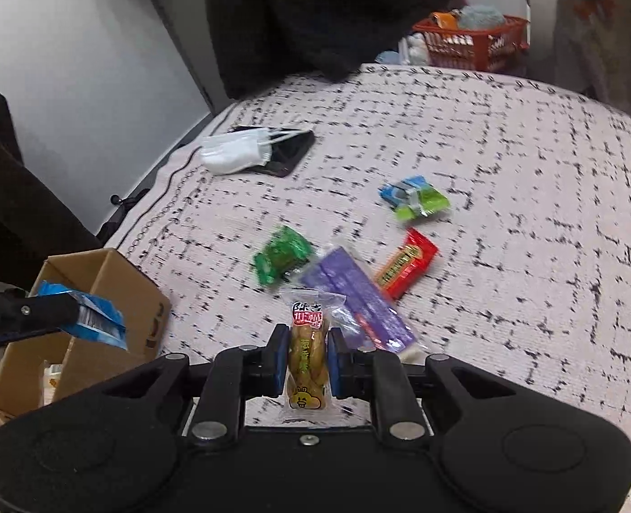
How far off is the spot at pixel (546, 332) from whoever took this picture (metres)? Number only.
0.195
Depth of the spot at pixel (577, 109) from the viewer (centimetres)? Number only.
29.8
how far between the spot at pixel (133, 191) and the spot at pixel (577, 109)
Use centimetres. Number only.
153.2
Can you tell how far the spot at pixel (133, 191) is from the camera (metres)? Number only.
1.315
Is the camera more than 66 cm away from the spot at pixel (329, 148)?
No
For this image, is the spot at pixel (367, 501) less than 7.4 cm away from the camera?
Yes
